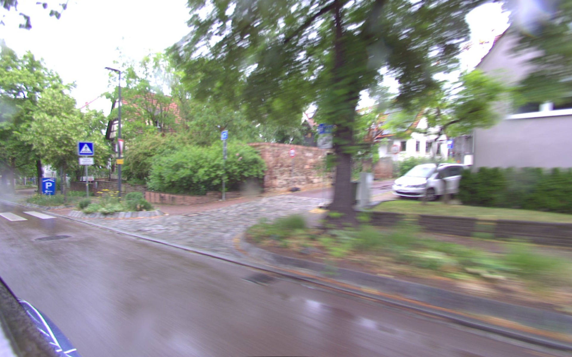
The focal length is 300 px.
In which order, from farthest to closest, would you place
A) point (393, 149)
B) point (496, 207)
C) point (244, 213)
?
point (393, 149)
point (244, 213)
point (496, 207)

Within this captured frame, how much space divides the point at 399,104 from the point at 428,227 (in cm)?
313

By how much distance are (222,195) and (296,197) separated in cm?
414

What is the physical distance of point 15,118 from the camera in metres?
22.2

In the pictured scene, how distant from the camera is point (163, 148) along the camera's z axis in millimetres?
19909

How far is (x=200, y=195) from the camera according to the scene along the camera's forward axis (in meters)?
16.2

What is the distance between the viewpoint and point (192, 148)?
1860 cm

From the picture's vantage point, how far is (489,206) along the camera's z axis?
33.1 ft

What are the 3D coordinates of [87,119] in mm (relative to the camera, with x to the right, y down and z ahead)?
(-11791, -3428, 18030)

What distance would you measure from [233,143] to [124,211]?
7.60 meters

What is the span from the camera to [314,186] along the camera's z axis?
839 inches

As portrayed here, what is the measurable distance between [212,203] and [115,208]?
14.9 ft

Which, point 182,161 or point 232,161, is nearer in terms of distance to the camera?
point 182,161

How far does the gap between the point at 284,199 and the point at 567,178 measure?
1090 centimetres

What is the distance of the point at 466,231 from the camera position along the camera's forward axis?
6.92 m

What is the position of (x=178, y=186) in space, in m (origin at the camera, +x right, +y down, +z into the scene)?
(-5.96, 0.50, 17.16)

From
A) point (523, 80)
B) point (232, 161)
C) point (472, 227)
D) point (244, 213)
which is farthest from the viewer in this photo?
point (232, 161)

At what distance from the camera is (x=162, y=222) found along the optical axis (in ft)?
36.0

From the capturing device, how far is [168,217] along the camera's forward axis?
12128mm

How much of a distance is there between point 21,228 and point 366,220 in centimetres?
1087

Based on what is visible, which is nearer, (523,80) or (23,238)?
(523,80)

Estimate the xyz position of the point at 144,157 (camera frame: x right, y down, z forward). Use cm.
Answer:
(-953, -137, 2063)

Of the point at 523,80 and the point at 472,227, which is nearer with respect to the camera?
the point at 523,80
